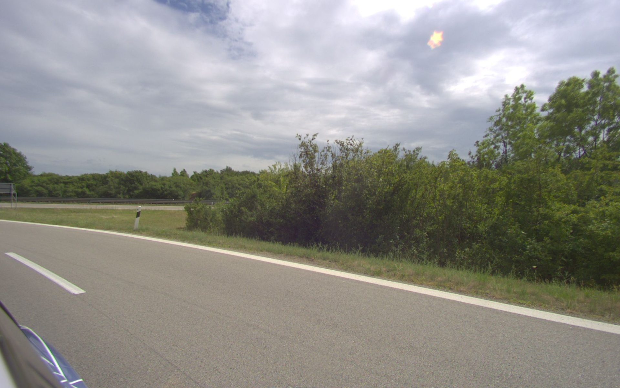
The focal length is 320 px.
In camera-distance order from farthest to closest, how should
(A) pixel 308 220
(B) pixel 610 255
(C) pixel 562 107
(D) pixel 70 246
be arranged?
1. (C) pixel 562 107
2. (A) pixel 308 220
3. (D) pixel 70 246
4. (B) pixel 610 255

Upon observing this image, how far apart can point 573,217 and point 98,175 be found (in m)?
86.6

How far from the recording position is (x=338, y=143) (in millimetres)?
13788

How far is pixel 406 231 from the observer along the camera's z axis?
1355 cm

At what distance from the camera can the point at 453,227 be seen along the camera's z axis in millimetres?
12470

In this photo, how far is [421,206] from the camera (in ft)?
39.4

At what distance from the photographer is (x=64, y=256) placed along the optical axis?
834 cm

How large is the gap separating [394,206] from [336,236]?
10.1 feet

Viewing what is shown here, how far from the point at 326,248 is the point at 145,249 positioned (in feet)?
22.5

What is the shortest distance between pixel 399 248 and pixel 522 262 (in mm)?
3838

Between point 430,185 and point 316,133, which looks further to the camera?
point 316,133

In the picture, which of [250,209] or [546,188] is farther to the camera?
[250,209]

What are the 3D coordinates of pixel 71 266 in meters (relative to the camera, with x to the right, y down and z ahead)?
(-5.13, 1.56, 7.06)

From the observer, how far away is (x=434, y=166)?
11.5m

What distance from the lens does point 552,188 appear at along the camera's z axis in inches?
434

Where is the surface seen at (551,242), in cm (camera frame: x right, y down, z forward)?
(673, 132, 880)

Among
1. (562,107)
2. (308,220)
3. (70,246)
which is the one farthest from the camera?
(562,107)

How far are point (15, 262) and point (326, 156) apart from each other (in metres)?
10.3

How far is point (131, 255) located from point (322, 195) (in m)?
7.68

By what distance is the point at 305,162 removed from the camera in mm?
13784

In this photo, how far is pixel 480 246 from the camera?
9.66 metres

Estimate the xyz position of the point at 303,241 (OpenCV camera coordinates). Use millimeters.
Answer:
(-58, 1990, 13600)

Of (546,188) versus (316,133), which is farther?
(316,133)
